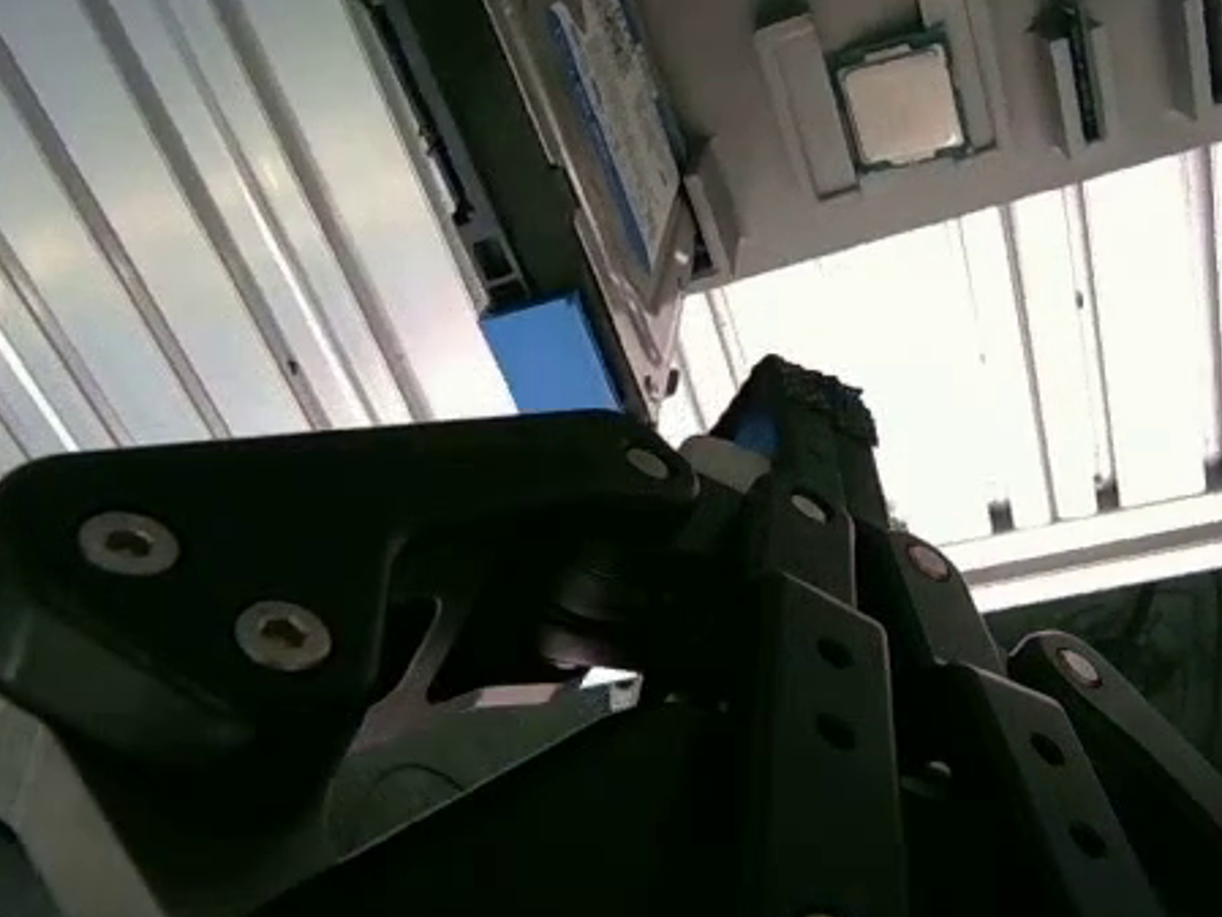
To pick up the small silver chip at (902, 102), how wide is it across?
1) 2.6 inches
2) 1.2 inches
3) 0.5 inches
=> 2
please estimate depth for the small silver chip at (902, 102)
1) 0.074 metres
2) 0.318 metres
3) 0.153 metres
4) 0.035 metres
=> 2
